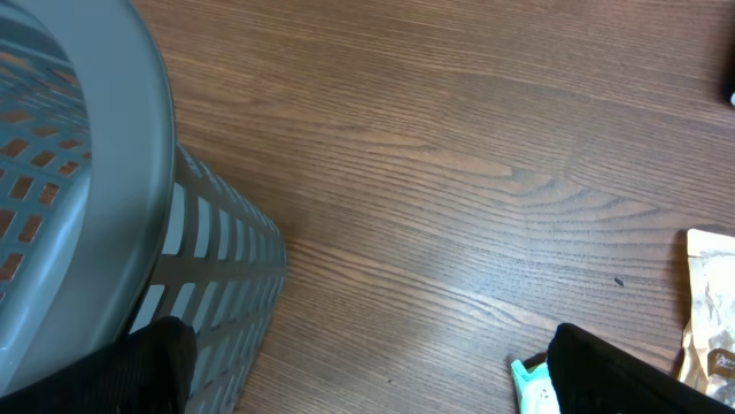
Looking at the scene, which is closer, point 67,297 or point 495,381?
point 67,297

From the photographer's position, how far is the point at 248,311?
24.2 centimetres

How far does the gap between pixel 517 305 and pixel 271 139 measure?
28.5cm

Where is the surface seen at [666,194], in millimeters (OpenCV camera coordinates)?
(271, -12, 336)

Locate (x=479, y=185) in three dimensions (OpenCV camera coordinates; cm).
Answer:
(10.4, -2.1, 35.4)

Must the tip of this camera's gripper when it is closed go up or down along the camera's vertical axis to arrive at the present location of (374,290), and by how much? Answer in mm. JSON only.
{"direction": "down", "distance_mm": 42}

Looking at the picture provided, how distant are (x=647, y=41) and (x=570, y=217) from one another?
7.75 inches

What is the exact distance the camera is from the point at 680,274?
32.2 centimetres

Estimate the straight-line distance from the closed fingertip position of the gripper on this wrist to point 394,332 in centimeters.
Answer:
25.6

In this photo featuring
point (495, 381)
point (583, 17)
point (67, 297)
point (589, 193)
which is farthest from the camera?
point (583, 17)

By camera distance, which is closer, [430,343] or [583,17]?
[430,343]

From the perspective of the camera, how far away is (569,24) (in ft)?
1.234

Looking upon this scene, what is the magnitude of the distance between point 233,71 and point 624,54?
1.314 feet

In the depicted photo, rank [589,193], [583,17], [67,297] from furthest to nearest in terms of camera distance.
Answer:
1. [583,17]
2. [589,193]
3. [67,297]

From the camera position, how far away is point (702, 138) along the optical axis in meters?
0.342

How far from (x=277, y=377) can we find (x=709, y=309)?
368 mm

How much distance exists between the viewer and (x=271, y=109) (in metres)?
0.389

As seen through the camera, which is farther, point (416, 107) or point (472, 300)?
point (416, 107)

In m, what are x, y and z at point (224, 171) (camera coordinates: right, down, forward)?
(-0.149, -0.037, 0.382)

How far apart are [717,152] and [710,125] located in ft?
0.085

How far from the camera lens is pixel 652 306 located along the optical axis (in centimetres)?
32.0

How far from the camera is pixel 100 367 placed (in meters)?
0.067

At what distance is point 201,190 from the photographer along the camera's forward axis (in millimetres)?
152

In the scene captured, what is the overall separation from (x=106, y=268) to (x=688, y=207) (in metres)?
0.427

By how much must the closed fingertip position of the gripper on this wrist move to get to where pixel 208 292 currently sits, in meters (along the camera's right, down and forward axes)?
(-0.070, 0.004, 0.069)

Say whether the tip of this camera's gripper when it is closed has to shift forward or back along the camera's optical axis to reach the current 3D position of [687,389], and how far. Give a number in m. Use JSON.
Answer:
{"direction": "back", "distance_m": 0.032}

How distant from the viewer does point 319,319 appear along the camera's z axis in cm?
34.6
